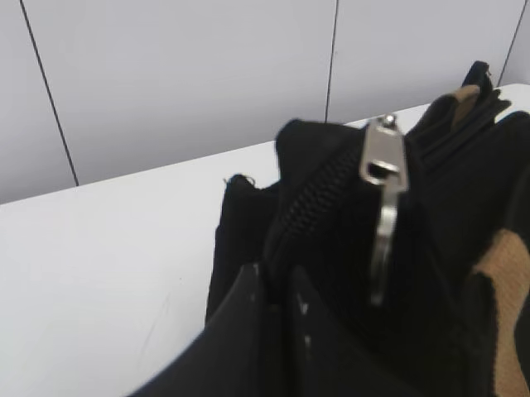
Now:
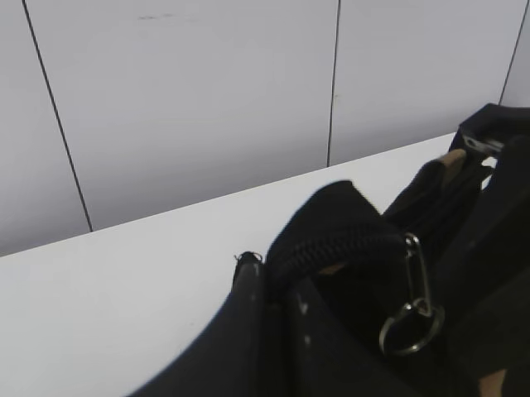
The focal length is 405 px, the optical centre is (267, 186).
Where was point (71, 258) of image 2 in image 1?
[57, 213]
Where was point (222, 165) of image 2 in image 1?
[215, 123]
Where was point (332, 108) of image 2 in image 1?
[331, 65]
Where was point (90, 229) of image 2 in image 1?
[78, 187]
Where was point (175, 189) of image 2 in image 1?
[167, 148]
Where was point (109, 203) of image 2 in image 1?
[97, 160]
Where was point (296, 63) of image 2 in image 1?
[293, 13]
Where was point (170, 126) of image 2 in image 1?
[160, 79]
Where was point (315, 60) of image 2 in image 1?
[313, 11]
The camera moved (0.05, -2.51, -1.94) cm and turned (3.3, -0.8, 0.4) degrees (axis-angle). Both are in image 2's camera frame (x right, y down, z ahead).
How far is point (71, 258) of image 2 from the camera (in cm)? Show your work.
In image 1: (57, 213)
Lens distortion: small
Corrected for the turn = (57, 213) rotated by (-3.3, 0.8, -0.4) degrees = (63, 238)
Disparity in y = 238 - 258 = -20 px
Pixels from centre = 238 - 186 = 52 px
Depth = (focal length * move down - pixels from centre * move ahead) / disparity = (405 * (-2.51) - 52 * (-1.94)) / (-20) = (-1016.55 - (-100.88)) / (-20) = -915.67 / (-20) = 45.8 cm
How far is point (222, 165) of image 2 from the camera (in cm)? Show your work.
In image 1: (215, 123)
Lens distortion: small
Corrected for the turn = (215, 123) rotated by (-3.3, 0.8, -0.4) degrees = (221, 147)
Disparity in y = 147 - 165 = -18 px
Pixels from centre = 147 - 186 = -39 px
Depth = (focal length * move down - pixels from centre * move ahead) / disparity = (405 * (-2.51) - (-39) * (-1.94)) / (-18) = (-1016.55 - 75.66) / (-18) = -1092.21 / (-18) = 60.7 cm
